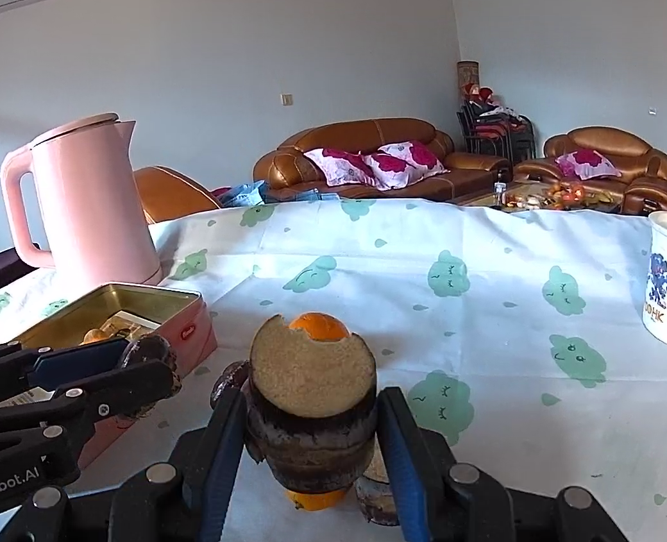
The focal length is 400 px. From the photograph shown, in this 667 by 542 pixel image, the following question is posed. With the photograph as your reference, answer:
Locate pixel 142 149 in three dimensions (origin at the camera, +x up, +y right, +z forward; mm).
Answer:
(815, -1237, 2279)

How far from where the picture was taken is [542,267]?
0.362 metres

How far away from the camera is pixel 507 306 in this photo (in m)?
0.334

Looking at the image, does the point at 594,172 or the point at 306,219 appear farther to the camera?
the point at 594,172

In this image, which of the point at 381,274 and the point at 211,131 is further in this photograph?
the point at 211,131

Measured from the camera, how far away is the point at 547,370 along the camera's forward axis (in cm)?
24.3

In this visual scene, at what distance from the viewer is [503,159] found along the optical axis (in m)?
3.336

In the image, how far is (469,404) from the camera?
22.6 centimetres

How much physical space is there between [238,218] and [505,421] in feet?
1.354

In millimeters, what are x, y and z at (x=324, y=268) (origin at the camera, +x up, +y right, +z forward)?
(3, -9, 434)

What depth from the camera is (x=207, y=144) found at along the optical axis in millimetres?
2568

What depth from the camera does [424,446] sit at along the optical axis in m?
0.085

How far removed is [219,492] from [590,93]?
14.482ft

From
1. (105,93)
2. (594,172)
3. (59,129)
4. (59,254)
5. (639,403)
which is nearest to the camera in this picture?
(639,403)

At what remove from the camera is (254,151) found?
9.198 feet

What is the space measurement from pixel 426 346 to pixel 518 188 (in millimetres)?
2220

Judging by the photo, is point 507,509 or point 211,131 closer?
point 507,509

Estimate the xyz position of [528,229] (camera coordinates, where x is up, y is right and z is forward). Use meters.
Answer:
(0.046, 0.210, 0.386)

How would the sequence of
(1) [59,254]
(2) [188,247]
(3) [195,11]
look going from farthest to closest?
(3) [195,11]
(2) [188,247]
(1) [59,254]

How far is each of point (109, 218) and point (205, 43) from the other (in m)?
2.587

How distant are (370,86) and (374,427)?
370.3cm

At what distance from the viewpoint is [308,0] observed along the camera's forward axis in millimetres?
2765

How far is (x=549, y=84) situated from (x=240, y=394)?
177.83 inches
